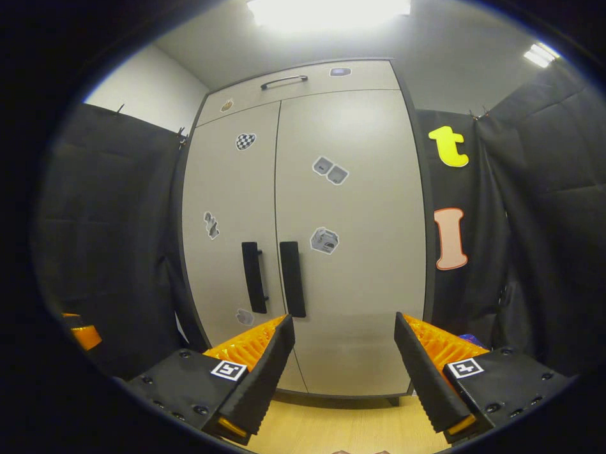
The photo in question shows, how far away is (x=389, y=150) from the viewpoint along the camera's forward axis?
0.979 ft

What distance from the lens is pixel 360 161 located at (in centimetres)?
31.4

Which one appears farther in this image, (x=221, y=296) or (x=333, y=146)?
(x=221, y=296)

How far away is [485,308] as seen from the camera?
0.61 meters

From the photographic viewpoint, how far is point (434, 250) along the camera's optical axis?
27.3 centimetres

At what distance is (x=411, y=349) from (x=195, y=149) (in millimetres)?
575

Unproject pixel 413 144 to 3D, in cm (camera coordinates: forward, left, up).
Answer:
(28.4, -18.0, 16.4)

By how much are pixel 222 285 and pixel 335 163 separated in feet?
1.17

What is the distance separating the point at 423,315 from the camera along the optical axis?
10.92 inches

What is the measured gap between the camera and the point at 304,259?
13.52 inches

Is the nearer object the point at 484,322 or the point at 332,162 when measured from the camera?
the point at 332,162

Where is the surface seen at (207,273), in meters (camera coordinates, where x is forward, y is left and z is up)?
(0.413, 0.218, -0.113)

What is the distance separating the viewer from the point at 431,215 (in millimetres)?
275

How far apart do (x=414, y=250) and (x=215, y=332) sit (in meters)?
0.51

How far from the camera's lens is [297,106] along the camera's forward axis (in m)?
0.35

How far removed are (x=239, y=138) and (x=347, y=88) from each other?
25.4 cm

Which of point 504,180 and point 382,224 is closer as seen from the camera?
point 382,224
